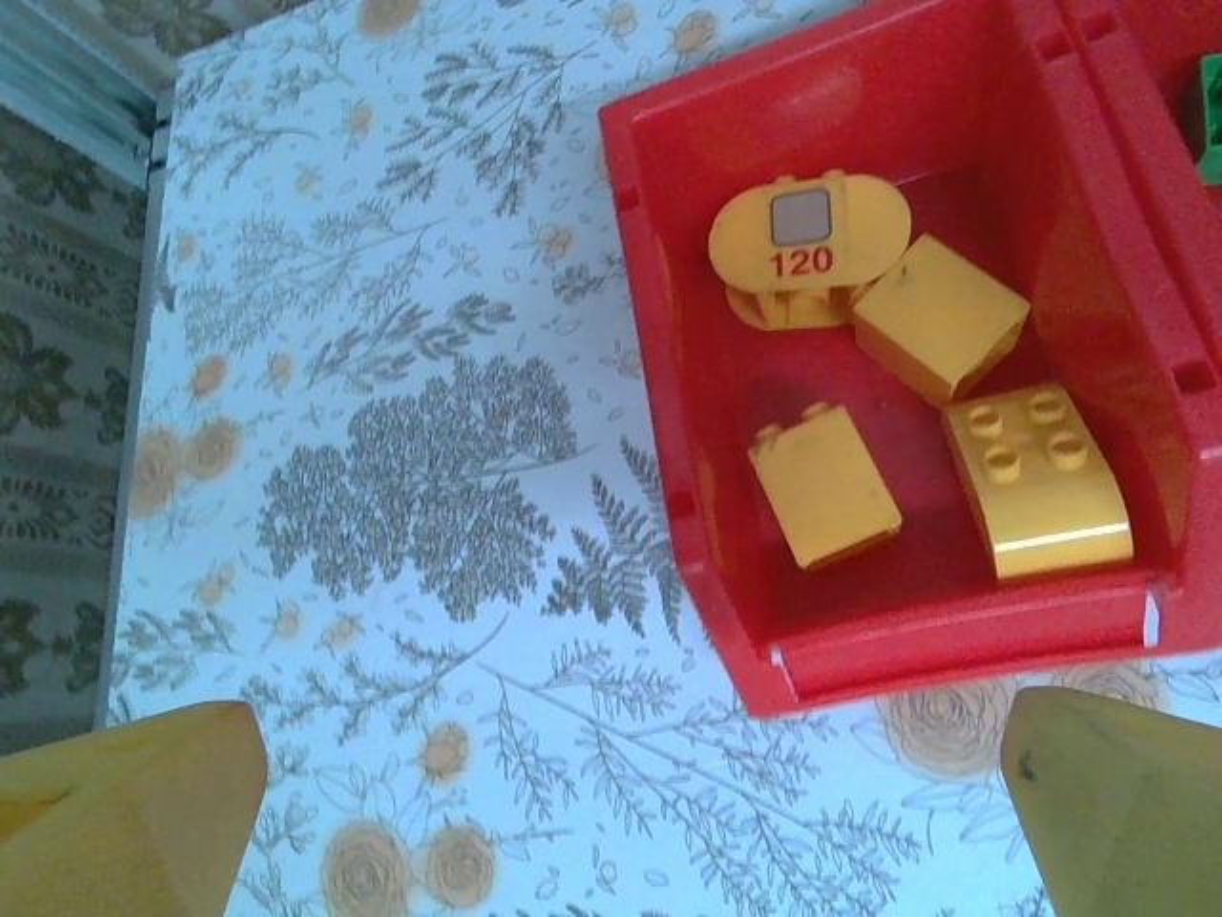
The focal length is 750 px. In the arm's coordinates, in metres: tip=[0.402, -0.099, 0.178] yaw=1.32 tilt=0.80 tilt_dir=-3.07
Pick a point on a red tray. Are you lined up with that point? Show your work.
Red tray: at (961, 100)
Going straight down, the gripper lands at: (771, 705)
Gap right in the picture ≈ 0.072 m
Gap up in the picture ≈ 0.173 m
Picture right, in the arm's axes = (cos(yaw), sin(yaw)) = (cos(1.32), sin(1.32)) = (0.248, 0.969)
Picture up, in the arm's axes = (-sin(yaw), cos(yaw)) = (-0.969, 0.248)
Move = gap right × picture right + gap up × picture up = 0.072 × (0.248, 0.969) + 0.173 × (-0.969, 0.248) = (-0.150, 0.113) m
Goal = tip + move = (0.402, -0.099) + (-0.150, 0.113) = (0.252, 0.014) m
Distance to move = √((-0.150)² + 0.113²) = 0.188 m
Lined up (within 0.02 m)? 0.188 ≥ 0.02, so no
